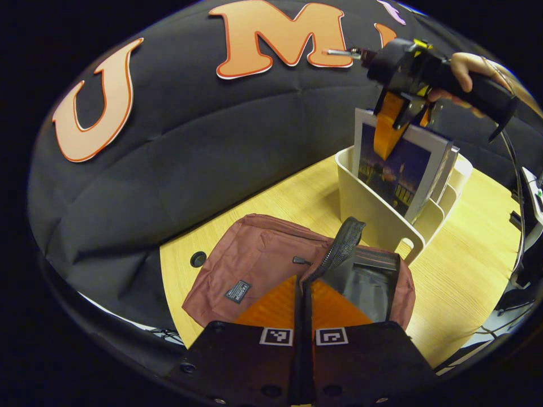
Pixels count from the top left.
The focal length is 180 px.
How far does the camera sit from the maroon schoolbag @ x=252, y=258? 12.6 in
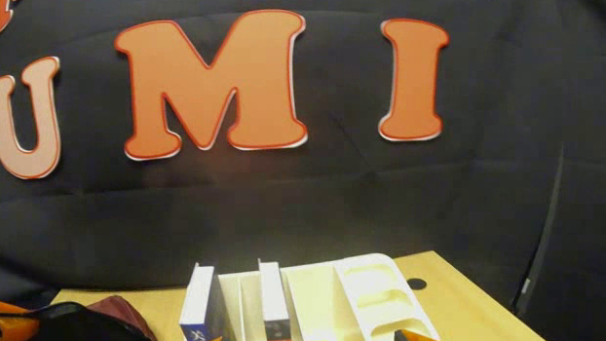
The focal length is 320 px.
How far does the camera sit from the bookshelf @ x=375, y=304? 16.8 in
